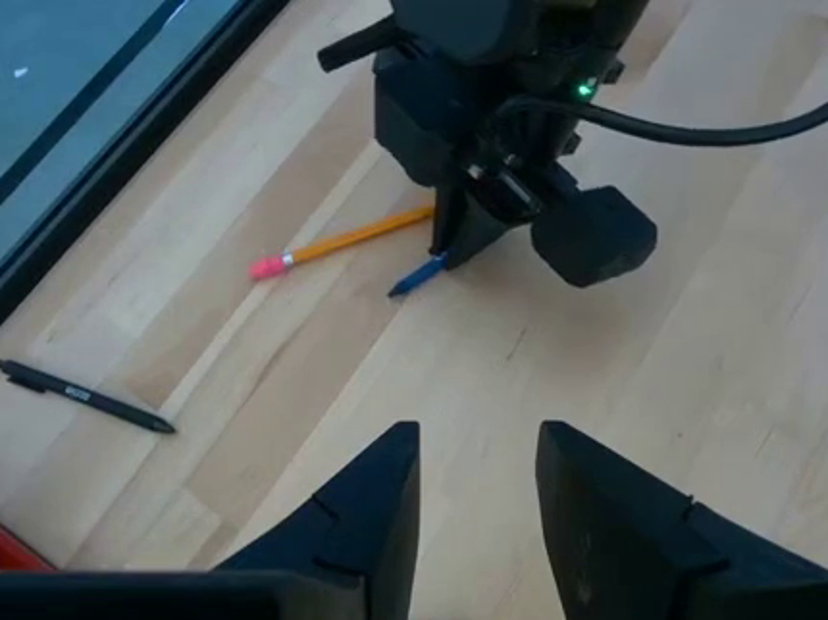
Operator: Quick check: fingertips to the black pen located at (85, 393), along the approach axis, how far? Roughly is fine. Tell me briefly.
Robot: Estimated 27 centimeters.
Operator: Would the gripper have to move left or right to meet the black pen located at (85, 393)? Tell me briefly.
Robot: Left, no doubt.
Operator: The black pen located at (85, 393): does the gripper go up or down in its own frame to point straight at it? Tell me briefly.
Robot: It's down.
